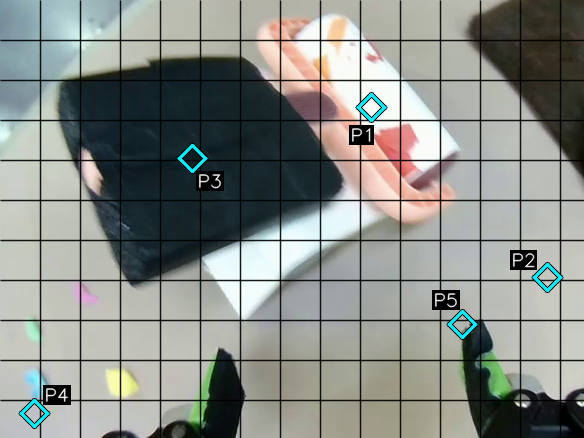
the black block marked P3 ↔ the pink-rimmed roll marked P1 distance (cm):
9.7
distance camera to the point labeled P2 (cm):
21.2
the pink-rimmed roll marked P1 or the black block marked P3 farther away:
pink-rimmed roll
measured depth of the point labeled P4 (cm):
27.1
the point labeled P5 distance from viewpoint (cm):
22.0
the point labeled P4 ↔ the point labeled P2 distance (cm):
40.8
